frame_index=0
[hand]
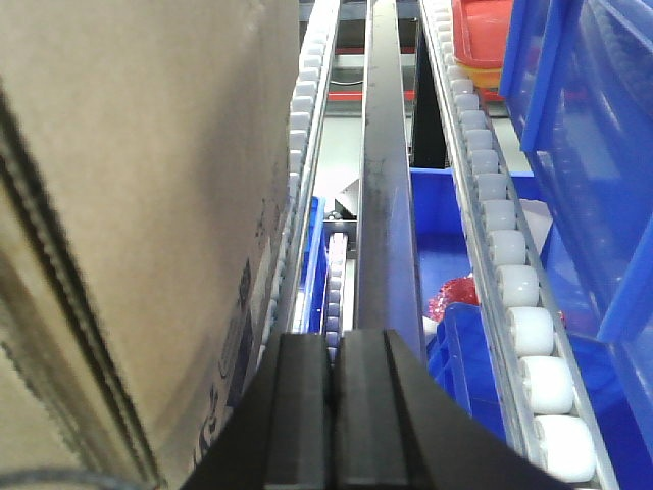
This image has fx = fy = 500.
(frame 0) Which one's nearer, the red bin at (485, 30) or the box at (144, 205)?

The box

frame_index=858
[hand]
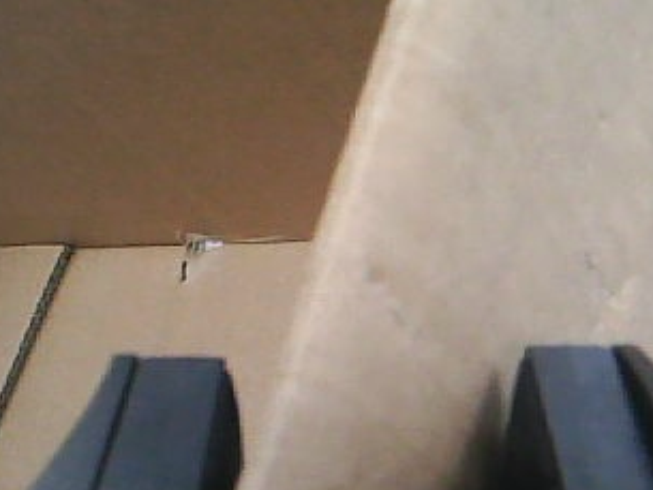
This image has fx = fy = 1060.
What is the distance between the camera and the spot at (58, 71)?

About 316 millimeters

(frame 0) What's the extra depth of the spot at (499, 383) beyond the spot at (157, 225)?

About 199 millimeters

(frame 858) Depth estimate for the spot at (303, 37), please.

About 274 millimeters

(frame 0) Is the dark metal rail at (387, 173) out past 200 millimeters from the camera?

Yes

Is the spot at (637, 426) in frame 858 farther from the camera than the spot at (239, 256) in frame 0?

No

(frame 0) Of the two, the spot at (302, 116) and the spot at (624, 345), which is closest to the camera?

The spot at (624, 345)

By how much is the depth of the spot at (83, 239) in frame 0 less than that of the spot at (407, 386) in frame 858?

23 millimeters

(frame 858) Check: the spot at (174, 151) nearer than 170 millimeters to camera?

No

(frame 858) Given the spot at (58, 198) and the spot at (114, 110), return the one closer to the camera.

The spot at (114, 110)

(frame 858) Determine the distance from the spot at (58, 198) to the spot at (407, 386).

About 308 millimeters

